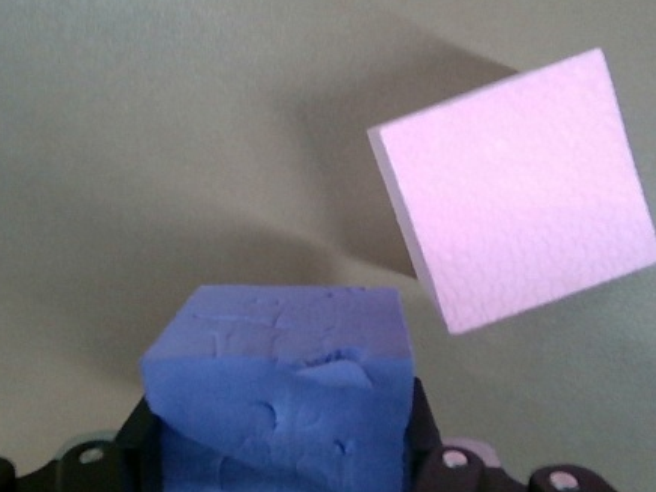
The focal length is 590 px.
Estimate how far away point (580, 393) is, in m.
0.223
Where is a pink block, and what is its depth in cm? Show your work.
Pixel: (512, 176)
Opposite edges: (483, 88), (557, 298)
Span in the image = √((557 − 483)² + (298 − 88)²) = 223 px
Physical span ≈ 5.9 cm
Distance = focal length × physical span ÷ span in the image = 590 × 5.9 ÷ 223 = 15.6 cm
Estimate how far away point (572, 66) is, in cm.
14.8
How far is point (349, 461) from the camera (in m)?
0.129
